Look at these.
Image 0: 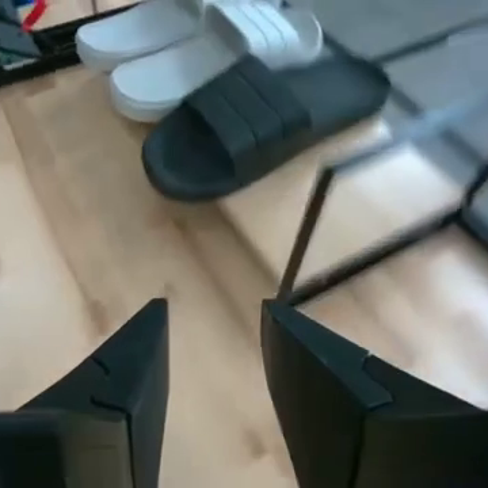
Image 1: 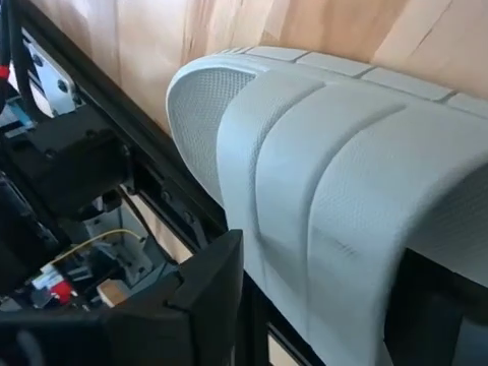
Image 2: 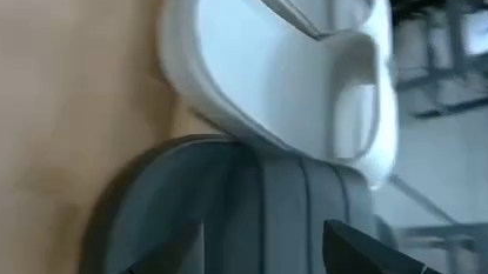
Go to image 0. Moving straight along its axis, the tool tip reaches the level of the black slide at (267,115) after 28.4 cm.
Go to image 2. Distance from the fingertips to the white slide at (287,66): 15.6 cm.
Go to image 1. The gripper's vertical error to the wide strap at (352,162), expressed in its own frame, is 3.4 cm up.
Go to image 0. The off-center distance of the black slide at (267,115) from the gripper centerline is 5.9 cm to the right.
